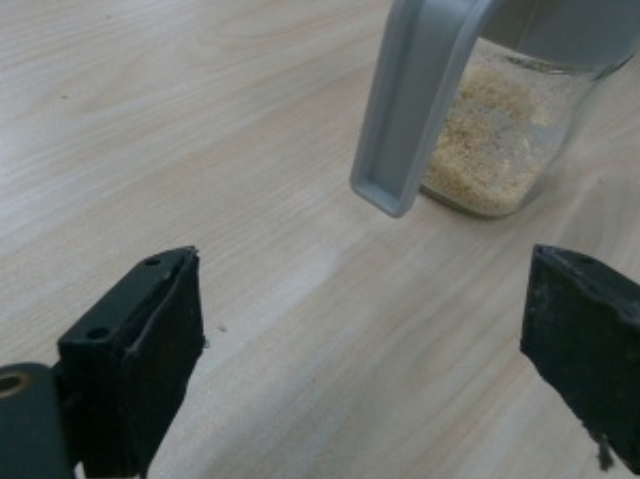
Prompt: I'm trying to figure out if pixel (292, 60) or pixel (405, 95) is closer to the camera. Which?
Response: pixel (405, 95)

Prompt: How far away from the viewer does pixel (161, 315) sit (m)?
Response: 0.076

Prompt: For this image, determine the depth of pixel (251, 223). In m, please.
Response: 0.171

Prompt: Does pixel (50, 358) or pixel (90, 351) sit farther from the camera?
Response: pixel (50, 358)

